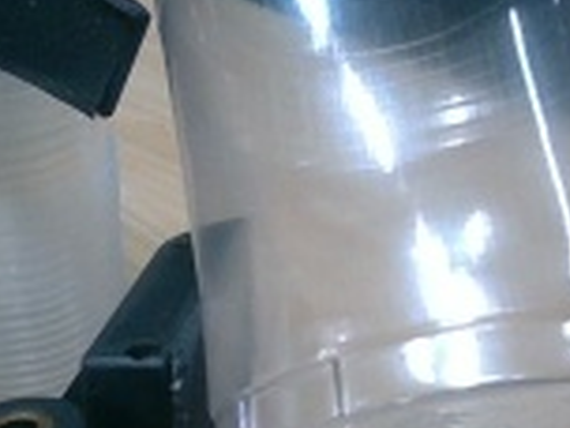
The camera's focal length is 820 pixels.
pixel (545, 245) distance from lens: 6.5 cm
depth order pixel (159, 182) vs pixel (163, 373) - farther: pixel (159, 182)
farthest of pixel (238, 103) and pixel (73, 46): pixel (73, 46)
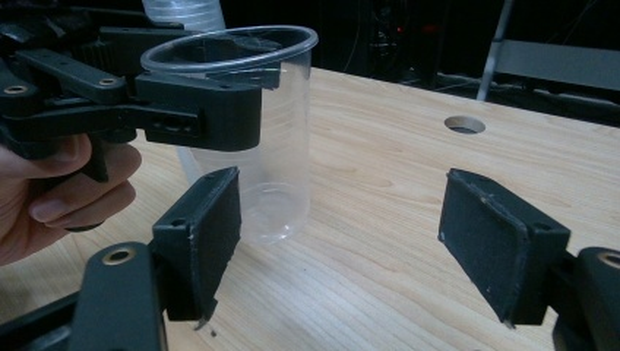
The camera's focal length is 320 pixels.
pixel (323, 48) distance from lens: 165.4 cm
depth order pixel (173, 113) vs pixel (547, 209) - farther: pixel (547, 209)
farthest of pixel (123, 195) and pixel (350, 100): pixel (350, 100)
